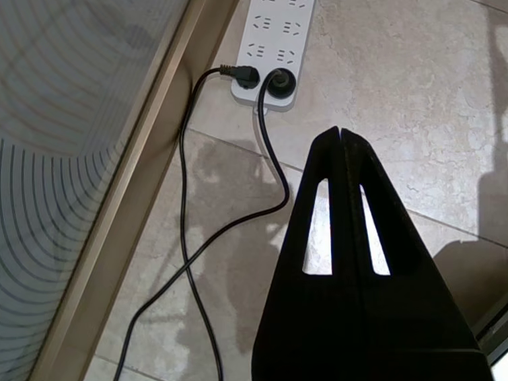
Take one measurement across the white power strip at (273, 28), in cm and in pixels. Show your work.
True span ≈ 8.8 cm
Endpoints: (245, 22), (307, 36)
Span in the image = √((307 − 245)² + (36 − 22)²) = 64 px
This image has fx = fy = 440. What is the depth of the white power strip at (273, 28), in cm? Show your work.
Distance from the camera = focal length × true span ÷ span in the image = 440 × 8.8 ÷ 64 = 60.5 cm
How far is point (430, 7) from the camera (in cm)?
64.5
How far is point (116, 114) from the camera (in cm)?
45.1
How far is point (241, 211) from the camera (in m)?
0.603
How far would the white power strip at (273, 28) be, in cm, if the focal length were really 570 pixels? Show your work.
Distance from the camera = focal length × true span ÷ span in the image = 570 × 8.8 ÷ 64 = 78.4 cm
